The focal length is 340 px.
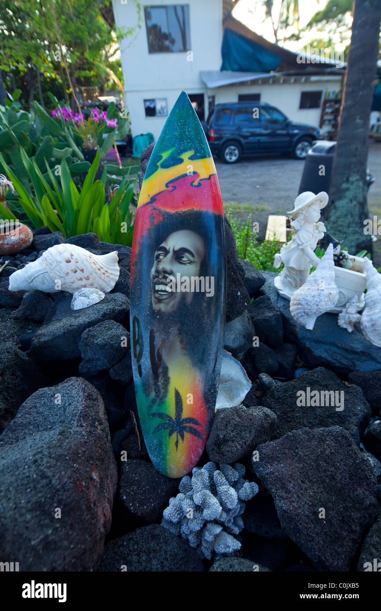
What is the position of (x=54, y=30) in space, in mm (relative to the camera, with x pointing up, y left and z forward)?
(5857, 2898, 7312)

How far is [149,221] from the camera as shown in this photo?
5.22ft

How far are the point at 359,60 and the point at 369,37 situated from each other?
0.22 metres

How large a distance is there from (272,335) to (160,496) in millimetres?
1253

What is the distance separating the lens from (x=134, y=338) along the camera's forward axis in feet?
5.42

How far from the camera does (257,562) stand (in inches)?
54.9

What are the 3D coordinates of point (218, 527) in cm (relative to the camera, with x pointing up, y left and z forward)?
(-87, -11, 134)

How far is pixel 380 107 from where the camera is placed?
14445 millimetres

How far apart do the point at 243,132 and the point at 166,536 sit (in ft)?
35.9

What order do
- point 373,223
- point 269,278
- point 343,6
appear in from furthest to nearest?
1. point 343,6
2. point 373,223
3. point 269,278

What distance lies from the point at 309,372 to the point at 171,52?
12.5 m

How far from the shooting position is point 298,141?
1081cm

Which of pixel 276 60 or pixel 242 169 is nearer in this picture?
pixel 242 169

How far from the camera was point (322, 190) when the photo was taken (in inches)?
218

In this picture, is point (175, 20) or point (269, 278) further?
point (175, 20)

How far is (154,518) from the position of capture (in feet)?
4.78

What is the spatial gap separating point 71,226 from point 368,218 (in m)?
3.73

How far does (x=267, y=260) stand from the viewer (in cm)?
374

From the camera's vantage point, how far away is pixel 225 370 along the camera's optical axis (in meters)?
1.95

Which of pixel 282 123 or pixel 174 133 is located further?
pixel 282 123

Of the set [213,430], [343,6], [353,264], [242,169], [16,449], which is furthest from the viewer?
[343,6]

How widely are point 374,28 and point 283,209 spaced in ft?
10.4

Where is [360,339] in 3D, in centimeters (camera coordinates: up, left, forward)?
(-22, -111, 225)
